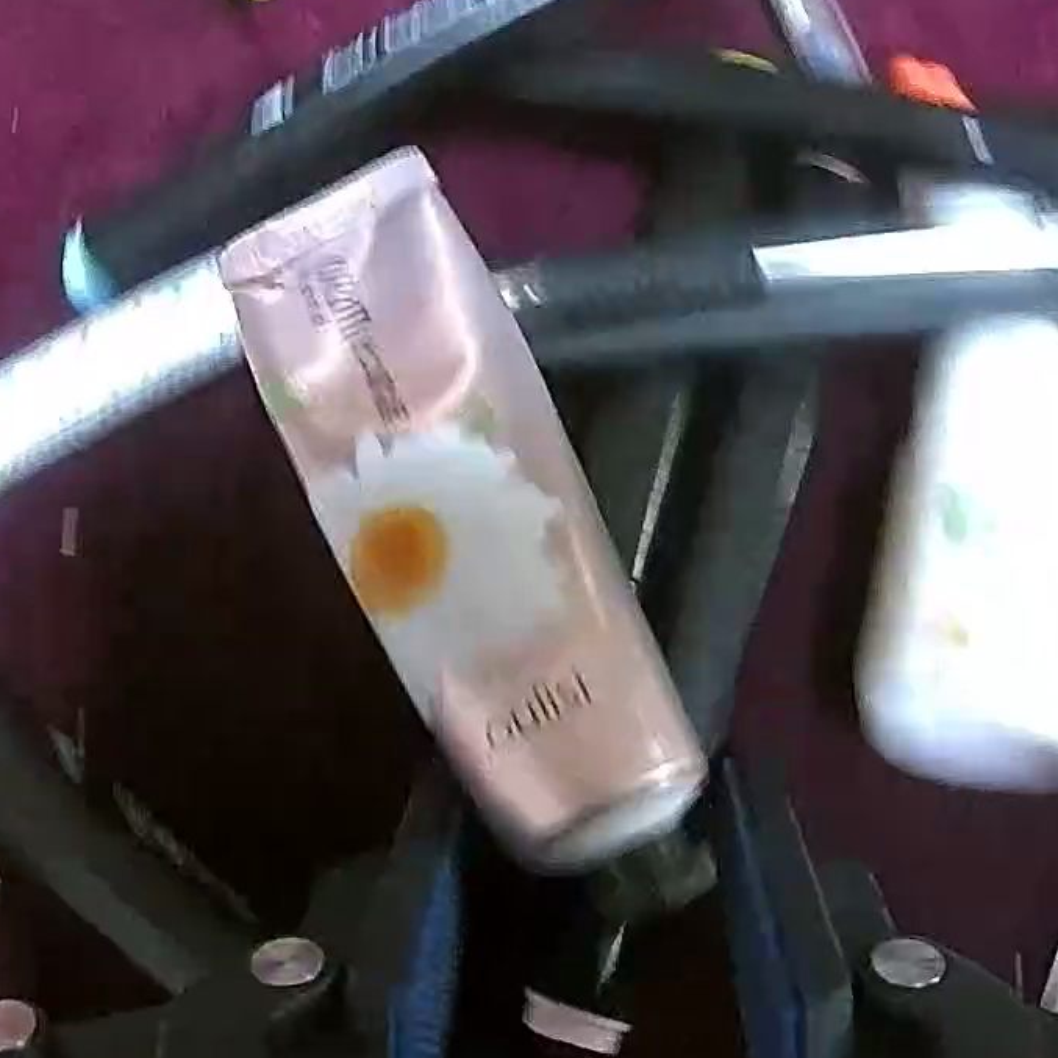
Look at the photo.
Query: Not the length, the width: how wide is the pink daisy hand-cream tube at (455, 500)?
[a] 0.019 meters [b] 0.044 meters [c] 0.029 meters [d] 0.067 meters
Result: c
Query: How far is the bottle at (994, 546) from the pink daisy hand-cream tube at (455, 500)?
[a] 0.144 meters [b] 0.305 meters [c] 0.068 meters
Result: c
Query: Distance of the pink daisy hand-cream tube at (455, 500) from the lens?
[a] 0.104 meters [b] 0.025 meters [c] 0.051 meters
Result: a
